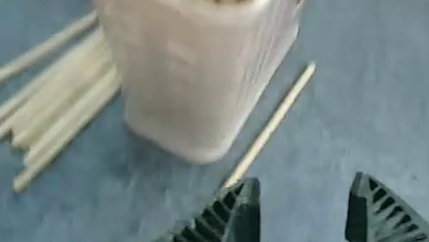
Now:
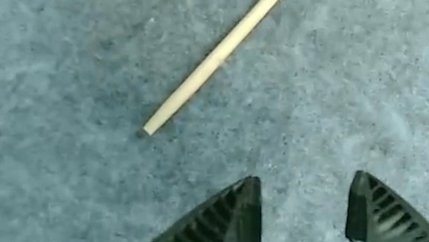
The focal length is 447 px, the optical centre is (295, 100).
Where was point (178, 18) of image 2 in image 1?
[160, 218]
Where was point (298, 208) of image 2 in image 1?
out of view
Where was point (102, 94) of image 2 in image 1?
out of view
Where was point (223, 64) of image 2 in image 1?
out of view
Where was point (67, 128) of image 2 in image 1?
out of view
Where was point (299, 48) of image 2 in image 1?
hidden
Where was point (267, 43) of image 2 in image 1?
hidden
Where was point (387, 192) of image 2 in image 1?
on the gripper
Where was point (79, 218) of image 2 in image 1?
out of view
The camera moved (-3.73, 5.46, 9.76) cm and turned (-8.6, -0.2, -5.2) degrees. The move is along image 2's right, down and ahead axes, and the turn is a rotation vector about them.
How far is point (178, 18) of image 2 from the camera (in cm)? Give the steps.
Match in image 1: (160, 218)
Lens distortion: small
With the camera's turn undone = (160, 218) rotated by (8.6, 0.2, 5.2) degrees = (158, 136)
Shift in y = 136 − 18 = 118 px
Pixels from centre = 136 − 100 = 36 px
Depth = (focal length × move down − pixels from centre × move ahead) / shift = (447 × 5.46 − 36 × 9.76) / 118 = (2440.62 − 351.36) / 118 = 2089.26 / 118 = 17.7 cm
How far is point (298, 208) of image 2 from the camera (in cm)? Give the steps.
Match in image 1: out of view, so can't triangulate
Estimated depth ≈ 16.5 cm
